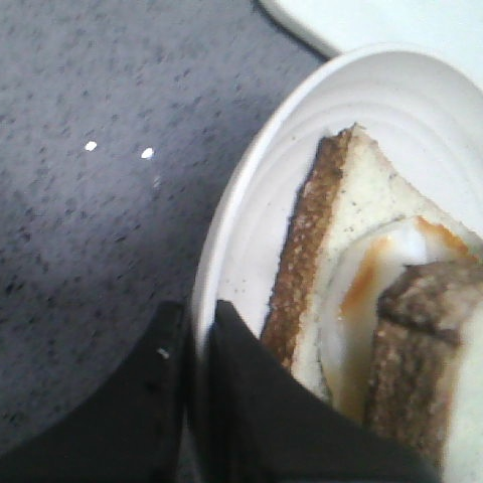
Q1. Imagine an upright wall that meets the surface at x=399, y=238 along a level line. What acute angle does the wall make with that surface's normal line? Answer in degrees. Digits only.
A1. 18

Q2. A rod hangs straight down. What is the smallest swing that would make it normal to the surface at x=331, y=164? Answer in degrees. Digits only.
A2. 78

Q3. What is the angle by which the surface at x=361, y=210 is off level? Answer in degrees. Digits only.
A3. 5

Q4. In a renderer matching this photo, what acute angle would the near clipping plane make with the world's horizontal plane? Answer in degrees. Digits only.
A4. 37

